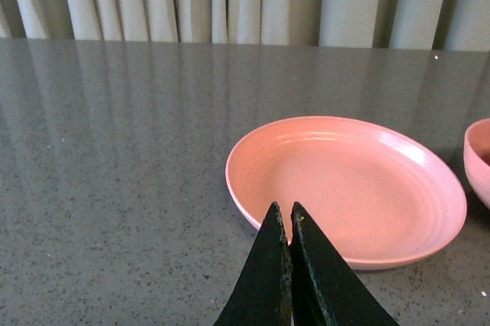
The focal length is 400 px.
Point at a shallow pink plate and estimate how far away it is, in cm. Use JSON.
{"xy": [386, 201], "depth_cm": 34.1}
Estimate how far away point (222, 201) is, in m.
0.343
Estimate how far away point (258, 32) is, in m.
0.717
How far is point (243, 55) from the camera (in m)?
0.685
